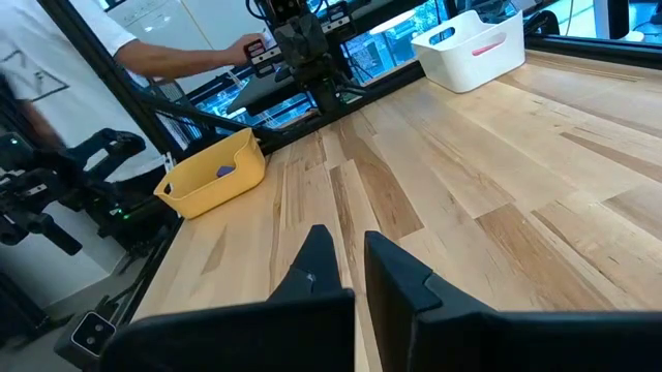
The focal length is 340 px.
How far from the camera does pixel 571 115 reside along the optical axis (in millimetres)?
386

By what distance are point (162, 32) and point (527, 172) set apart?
11.091 ft

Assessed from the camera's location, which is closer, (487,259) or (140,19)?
(487,259)

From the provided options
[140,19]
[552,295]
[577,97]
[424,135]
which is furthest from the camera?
[140,19]

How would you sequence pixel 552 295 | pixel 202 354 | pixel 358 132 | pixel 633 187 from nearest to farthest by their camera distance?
pixel 202 354 < pixel 552 295 < pixel 633 187 < pixel 358 132

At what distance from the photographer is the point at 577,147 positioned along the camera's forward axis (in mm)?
338

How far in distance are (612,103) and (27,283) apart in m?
3.81

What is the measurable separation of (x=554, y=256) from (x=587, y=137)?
0.537ft

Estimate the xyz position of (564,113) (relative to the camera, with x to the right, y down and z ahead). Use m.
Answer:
(0.268, -0.088, 0.395)

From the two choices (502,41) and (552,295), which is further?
(502,41)

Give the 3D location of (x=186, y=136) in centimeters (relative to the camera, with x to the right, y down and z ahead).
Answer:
(-34.4, -11.5, 76.1)

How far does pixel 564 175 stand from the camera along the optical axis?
1.040 feet

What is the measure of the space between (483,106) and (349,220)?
0.27m

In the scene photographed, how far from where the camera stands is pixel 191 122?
74.8 cm

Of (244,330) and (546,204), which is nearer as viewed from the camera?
(244,330)

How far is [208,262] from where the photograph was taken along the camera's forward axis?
0.49 m

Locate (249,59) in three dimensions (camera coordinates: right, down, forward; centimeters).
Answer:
(-14.3, -20.9, 54.5)

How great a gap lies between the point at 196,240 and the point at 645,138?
1.978 feet

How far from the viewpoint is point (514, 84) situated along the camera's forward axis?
1.682ft

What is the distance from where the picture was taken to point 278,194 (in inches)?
22.34

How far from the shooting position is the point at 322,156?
0.62m

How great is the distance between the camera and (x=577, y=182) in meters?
0.30

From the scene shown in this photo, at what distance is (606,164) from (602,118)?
0.09m
